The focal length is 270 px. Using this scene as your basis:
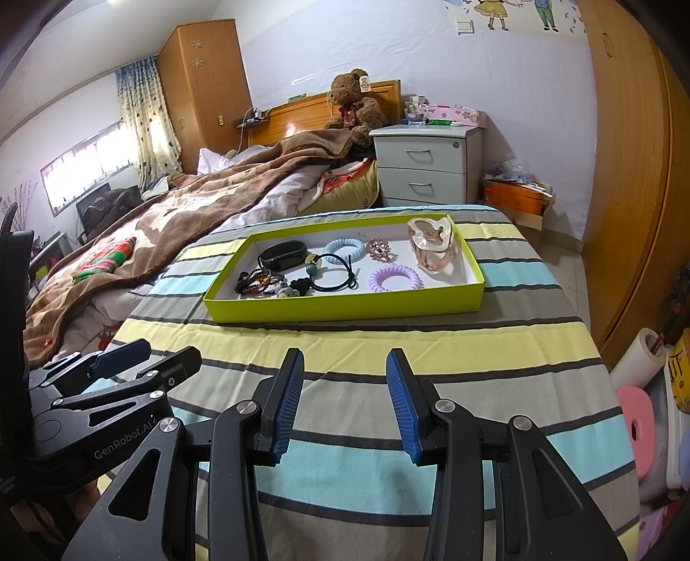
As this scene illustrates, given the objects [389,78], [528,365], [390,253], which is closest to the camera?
[528,365]

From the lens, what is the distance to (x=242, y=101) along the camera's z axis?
179.0 cm

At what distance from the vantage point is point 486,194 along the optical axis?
40.23 inches

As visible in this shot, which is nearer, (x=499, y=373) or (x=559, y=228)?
(x=499, y=373)

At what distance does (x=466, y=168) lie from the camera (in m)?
0.844

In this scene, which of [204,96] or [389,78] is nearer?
[389,78]

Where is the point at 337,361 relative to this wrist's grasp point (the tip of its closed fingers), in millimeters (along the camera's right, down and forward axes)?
(-6, 22, 83)

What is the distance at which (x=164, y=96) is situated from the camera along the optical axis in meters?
1.668

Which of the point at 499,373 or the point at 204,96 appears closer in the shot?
the point at 499,373

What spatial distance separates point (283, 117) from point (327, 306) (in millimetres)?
1995

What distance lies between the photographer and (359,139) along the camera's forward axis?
1042 mm

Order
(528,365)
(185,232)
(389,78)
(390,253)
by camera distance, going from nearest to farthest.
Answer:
1. (528,365)
2. (390,253)
3. (185,232)
4. (389,78)

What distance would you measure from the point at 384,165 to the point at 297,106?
3.478 feet

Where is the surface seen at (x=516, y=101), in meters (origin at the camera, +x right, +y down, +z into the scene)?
(0.834, -0.909, 0.824)

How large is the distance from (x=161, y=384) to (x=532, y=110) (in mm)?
1517

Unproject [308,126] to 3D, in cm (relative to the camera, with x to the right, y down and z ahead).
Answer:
(-24.2, -114.6, 160.3)

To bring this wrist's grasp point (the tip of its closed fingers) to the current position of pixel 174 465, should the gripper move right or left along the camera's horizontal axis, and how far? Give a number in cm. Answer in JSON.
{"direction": "left", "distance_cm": 4.7}

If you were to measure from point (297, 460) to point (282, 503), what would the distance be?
0.034m

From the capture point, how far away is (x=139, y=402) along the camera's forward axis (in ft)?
0.273

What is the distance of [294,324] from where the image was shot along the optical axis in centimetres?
25.4

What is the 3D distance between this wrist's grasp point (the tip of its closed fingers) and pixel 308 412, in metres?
0.077

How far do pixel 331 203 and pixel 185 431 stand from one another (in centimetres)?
97.5

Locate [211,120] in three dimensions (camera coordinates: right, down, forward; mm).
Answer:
(-1090, -1413, 1680)

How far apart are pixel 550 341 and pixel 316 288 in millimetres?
240

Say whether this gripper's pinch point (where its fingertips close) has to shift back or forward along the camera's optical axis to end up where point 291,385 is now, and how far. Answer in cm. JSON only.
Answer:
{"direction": "back", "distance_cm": 3.6}

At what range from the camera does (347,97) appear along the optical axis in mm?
1037

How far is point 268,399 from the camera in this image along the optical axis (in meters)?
0.083
